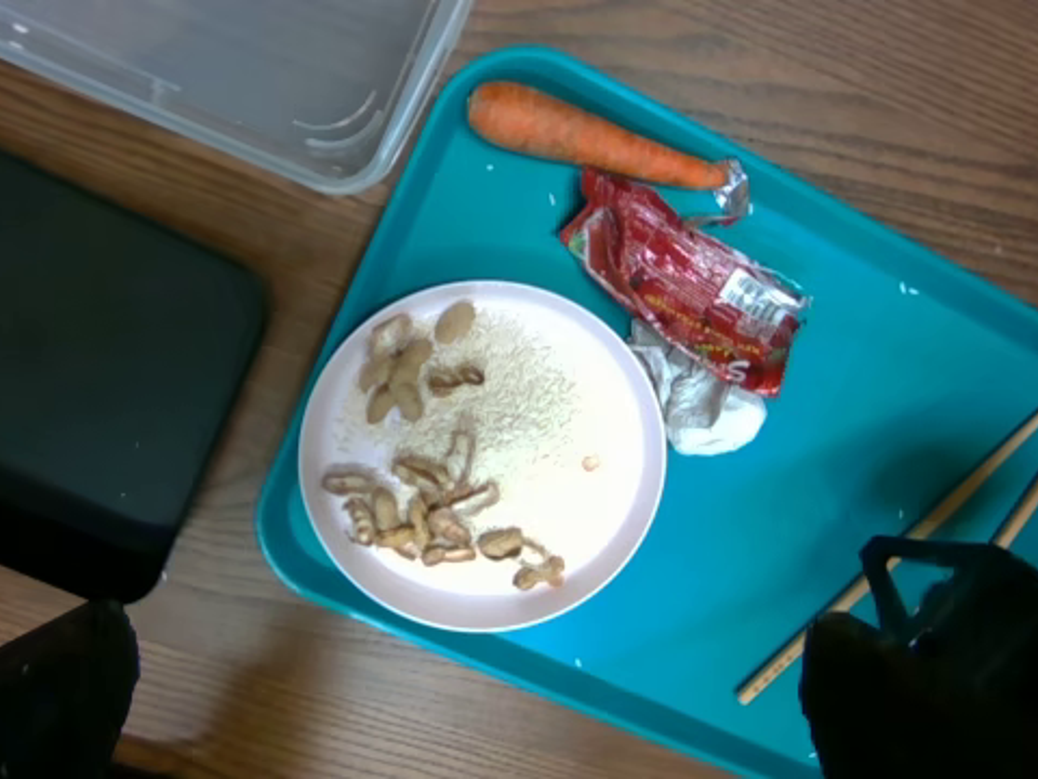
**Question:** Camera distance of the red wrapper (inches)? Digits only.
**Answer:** 13.6

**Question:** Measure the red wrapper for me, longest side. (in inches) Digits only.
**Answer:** 4.9

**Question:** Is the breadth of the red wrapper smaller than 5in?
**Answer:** Yes.

